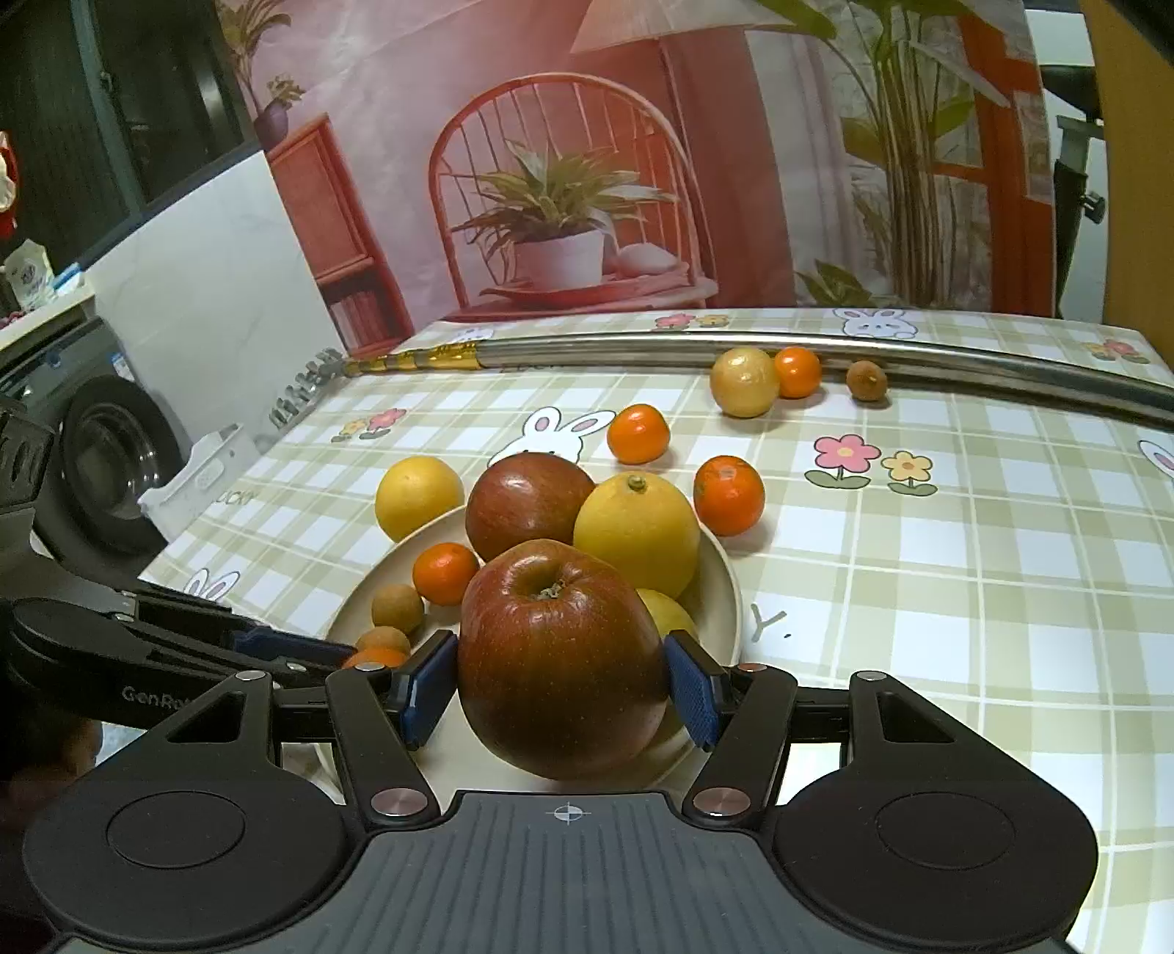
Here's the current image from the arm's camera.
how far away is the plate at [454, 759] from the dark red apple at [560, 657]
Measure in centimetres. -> 12.2 cm or so.
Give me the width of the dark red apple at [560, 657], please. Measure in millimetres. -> 49 mm wide.
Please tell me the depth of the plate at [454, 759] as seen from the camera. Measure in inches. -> Roughly 8.1 in.
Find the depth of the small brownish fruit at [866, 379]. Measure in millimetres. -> Roughly 308 mm from the viewpoint.
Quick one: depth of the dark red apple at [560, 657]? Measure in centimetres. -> The depth is 11.4 cm.
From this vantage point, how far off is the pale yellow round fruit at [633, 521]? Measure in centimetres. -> Somewhere near 20.8 cm.
